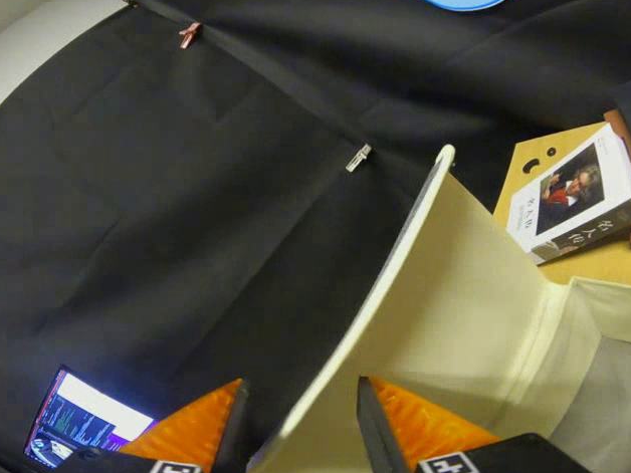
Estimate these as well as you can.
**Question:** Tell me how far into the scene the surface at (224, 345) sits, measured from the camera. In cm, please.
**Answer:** 80.1

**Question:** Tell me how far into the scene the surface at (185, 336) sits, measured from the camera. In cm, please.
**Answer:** 77.3

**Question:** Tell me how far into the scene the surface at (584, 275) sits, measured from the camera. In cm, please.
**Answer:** 36.3

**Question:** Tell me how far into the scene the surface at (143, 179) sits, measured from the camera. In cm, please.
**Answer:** 79.8

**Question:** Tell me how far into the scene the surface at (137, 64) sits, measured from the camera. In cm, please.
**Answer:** 81.6

